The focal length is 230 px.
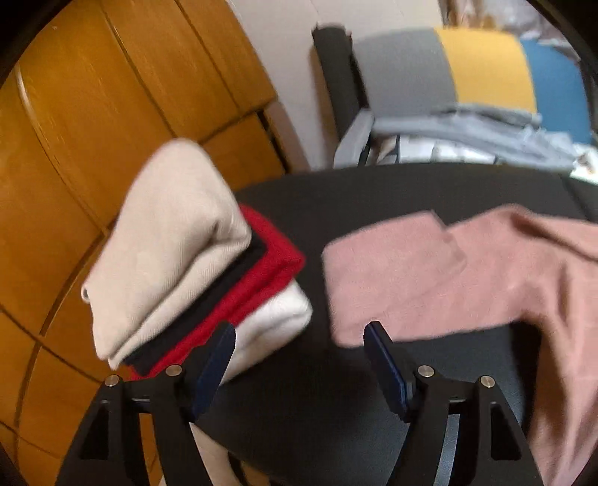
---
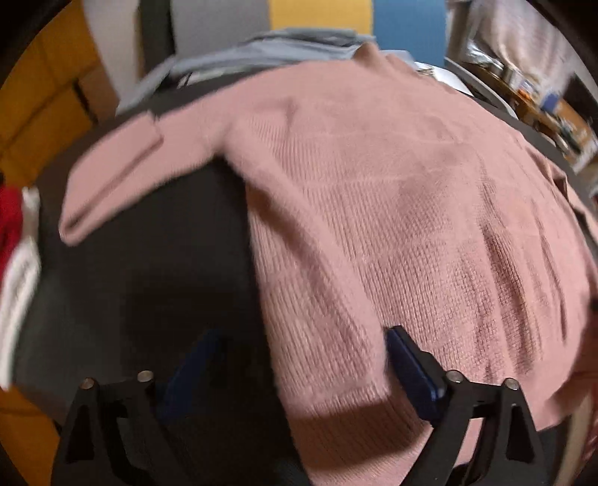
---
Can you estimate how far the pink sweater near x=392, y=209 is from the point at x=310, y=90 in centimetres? The point at x=310, y=90 and the pink sweater near x=392, y=209 sit about 19.6 centimeters from each other.
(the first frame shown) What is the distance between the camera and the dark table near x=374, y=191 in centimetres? Measured from the camera, the dark table near x=374, y=191 is 34.8 centimeters away.
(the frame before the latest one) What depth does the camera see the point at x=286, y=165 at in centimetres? Looking through the camera, the point at x=286, y=165 is about 111.7 centimeters away.
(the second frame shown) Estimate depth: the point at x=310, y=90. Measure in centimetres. The depth of the point at x=310, y=90 is 22.0 centimeters.
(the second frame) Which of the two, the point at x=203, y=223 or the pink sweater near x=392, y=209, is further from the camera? Looking at the point at x=203, y=223 and the pink sweater near x=392, y=209, the one further back is the point at x=203, y=223.
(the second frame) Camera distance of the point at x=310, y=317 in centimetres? The point at x=310, y=317 lies at roughly 11.1 centimeters from the camera.
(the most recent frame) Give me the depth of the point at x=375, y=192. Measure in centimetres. The distance between the lens and the point at x=375, y=192 is 14.7 centimeters.
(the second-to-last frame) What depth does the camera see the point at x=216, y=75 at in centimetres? Seen from the camera, the point at x=216, y=75 lies at a depth of 72.5 centimeters.
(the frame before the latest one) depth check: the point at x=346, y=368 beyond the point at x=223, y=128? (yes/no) no
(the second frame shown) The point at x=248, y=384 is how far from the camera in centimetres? Looking through the camera, the point at x=248, y=384 is about 11.3 centimeters away.
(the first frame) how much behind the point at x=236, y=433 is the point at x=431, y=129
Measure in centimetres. Relative to the camera, the point at x=431, y=129 is deeper than the point at x=236, y=433 by 38.2 centimeters.
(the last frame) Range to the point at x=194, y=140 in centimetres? The distance from the camera to the point at x=194, y=140 is 19.3 centimeters.
